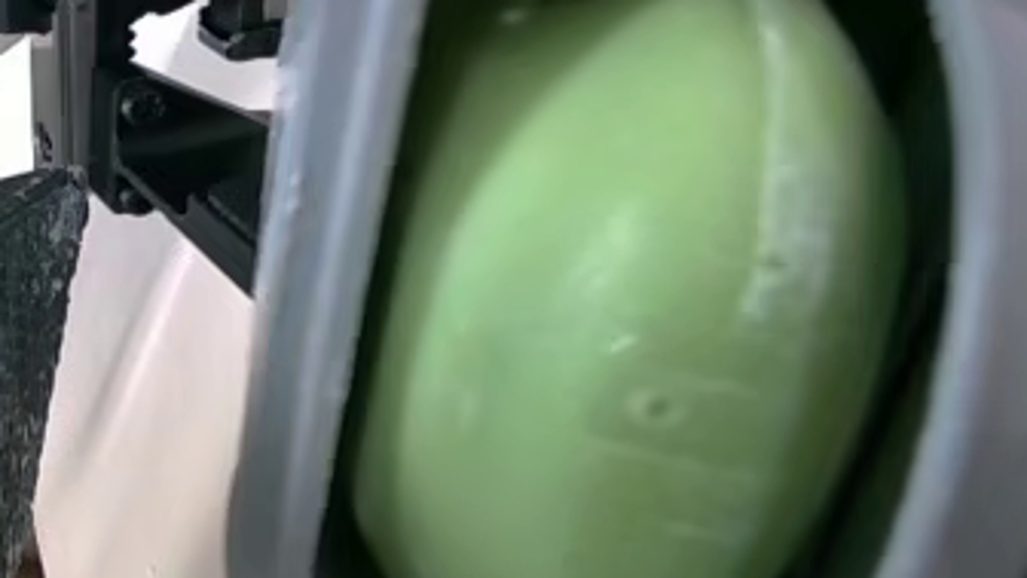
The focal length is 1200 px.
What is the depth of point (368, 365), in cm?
5.9
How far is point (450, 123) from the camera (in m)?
0.059
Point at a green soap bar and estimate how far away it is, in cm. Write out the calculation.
Position in the image: (634, 292)
Edge pixels: (378, 293), (870, 392)
Size in pixels = √((870 - 378)² + (392 - 293)²) = 502 px
Physical size ≈ 2.3 cm
Depth = focal length · physical size / size in pixels = 1200 · 2.3 / 502 = 5.5 cm
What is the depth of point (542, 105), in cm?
5.6
